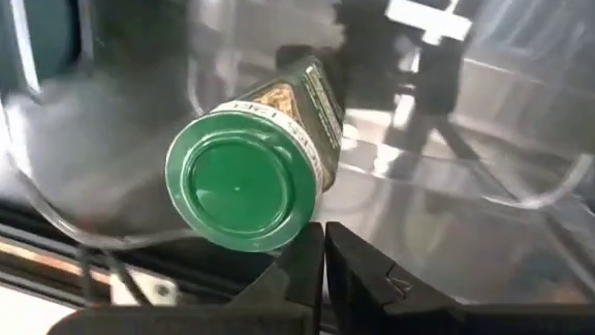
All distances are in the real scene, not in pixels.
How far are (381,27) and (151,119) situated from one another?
148 mm

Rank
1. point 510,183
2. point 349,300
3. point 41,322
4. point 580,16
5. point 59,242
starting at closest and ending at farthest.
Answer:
1. point 349,300
2. point 580,16
3. point 510,183
4. point 59,242
5. point 41,322

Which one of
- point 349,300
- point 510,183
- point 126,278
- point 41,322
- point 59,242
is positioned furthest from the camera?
point 41,322

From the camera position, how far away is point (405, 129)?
7.47 inches

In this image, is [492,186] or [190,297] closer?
[492,186]

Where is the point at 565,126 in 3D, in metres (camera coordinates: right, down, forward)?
(0.141, -0.021, 0.176)

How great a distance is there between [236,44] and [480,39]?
0.413ft

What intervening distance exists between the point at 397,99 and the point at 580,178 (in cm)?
11.2

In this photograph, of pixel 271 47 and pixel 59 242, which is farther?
pixel 59 242

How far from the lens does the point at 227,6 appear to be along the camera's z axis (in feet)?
0.58

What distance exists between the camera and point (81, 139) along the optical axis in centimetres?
22.9

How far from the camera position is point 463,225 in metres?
0.21

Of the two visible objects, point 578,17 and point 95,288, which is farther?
point 95,288

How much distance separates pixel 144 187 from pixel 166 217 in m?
0.03

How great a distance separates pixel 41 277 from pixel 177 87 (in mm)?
219

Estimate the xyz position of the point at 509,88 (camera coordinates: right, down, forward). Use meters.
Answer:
(0.109, -0.041, 0.173)

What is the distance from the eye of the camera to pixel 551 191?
192 mm

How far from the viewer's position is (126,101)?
0.21m

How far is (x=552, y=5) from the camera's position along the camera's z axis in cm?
15.7

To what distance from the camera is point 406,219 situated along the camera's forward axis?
0.21 meters

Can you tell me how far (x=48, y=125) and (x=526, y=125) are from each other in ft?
0.98

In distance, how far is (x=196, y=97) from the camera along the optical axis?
202 mm

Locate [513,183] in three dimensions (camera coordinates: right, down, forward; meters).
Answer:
(0.125, 0.009, 0.193)
